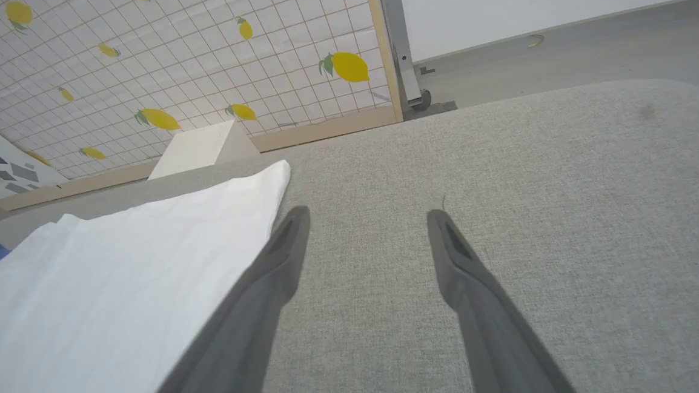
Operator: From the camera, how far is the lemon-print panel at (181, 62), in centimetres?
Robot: 77
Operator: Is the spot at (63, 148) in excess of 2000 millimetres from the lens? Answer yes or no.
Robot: No.
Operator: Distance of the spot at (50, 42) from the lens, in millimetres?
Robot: 724
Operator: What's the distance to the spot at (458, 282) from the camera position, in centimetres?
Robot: 8
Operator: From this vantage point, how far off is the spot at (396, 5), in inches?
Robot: 30
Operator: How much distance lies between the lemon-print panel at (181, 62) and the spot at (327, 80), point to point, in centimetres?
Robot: 38
